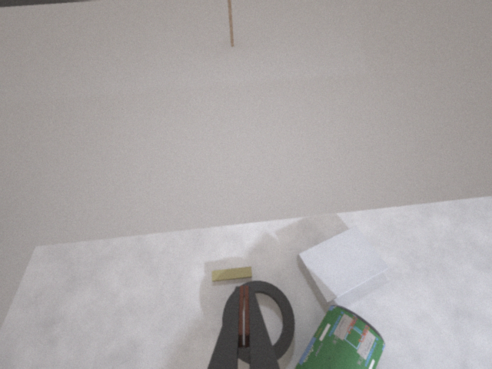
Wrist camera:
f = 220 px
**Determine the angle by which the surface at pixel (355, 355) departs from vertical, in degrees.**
85°

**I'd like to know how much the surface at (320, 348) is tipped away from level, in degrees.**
51°

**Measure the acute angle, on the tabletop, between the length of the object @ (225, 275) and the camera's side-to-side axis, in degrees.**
6°

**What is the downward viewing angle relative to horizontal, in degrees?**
56°

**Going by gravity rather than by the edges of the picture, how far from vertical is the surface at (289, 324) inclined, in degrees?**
90°

